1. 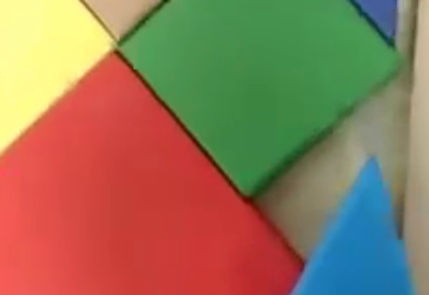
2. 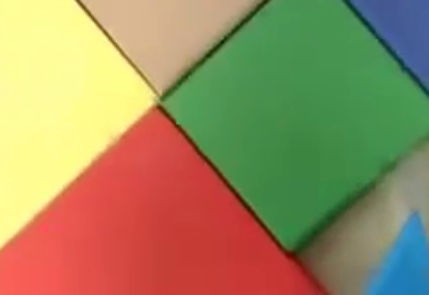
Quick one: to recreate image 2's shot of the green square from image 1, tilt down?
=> no
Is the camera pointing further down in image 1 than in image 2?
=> yes
